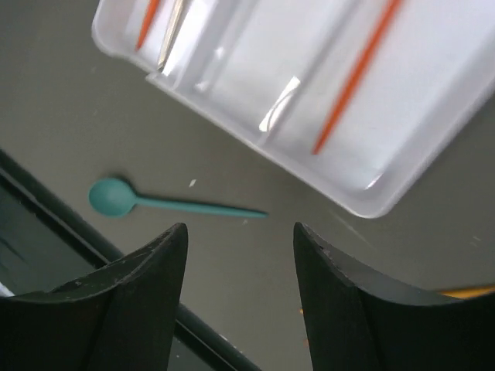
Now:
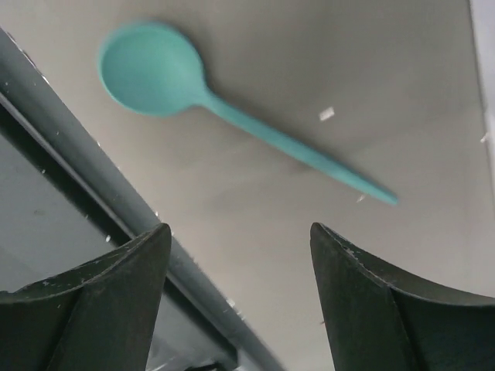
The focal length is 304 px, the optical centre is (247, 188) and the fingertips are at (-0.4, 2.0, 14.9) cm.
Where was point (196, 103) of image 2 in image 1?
[135, 204]
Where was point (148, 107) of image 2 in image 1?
[115, 213]
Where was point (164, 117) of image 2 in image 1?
[124, 215]
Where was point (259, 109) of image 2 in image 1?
[163, 195]
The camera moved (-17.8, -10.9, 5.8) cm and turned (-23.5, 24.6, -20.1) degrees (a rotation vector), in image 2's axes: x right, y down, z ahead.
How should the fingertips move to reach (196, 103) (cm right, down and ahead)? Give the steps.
Match in image 1: (135, 204)
Lens distortion: small
Without the rotation = (135, 204) rotated by (23.5, -24.6, 20.1) degrees = (-51, -34)
Parallax in x = -51 - 196 = -247 px
Pixels from centre = -51 - 247 = -298 px
Depth = (focal length * move right - pixels from centre * move ahead) / parallax = (304 * (-17.8) - (-298) * 5.8) / (-247) = (-5411.2 - (-1728.4)) / (-247) = -3682.8 / (-247) = 14.9 cm
Right of the camera = (x - centre x) * depth / focal length = (196 - 247) * 14.9 / 304 = -2.5 cm
Down from the camera = (y - centre y) * depth / focal length = (103 - 188) * 14.9 / 304 = -4.2 cm
From the fingertips = (right, down, depth) - fingertips = (-2.5, -4.2, 14.9) - (-0.4, 2.0, 14.9) = (-2.1, -6.2, 0.0) cm
Would closing now pinch that exact spot? no
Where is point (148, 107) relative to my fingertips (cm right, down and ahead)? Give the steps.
Match in image 1: (115, 213)
Lens distortion: small
Without the rotation = (115, 213) rotated by (23.5, -24.6, 20.1) degrees = (-93, -37)
Parallax in x = -93 - 148 = -241 px
Pixels from centre = -93 - 247 = -340 px
Depth = (focal length * move right - pixels from centre * move ahead) / parallax = (304 * (-17.8) - (-340) * 5.8) / (-241) = (-5411.2 - (-1972)) / (-241) = -3439.2 / (-241) = 14.3 cm
Right of the camera = (x - centre x) * depth / focal length = (148 - 247) * 14.3 / 304 = -4.7 cm
Down from the camera = (y - centre y) * depth / focal length = (107 - 188) * 14.3 / 304 = -3.8 cm
From the fingertips = (right, down, depth) - fingertips = (-4.7, -3.8, 14.3) - (-0.4, 2.0, 14.9) = (-4.3, -5.8, -0.6) cm
Would closing now pinch that exact spot? no
